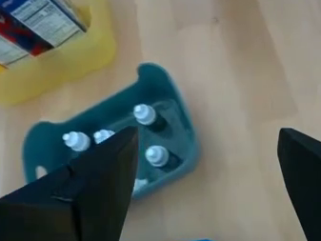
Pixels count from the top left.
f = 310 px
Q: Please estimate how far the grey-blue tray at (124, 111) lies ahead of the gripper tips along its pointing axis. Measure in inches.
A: 7.6
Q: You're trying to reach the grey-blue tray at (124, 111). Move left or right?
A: left
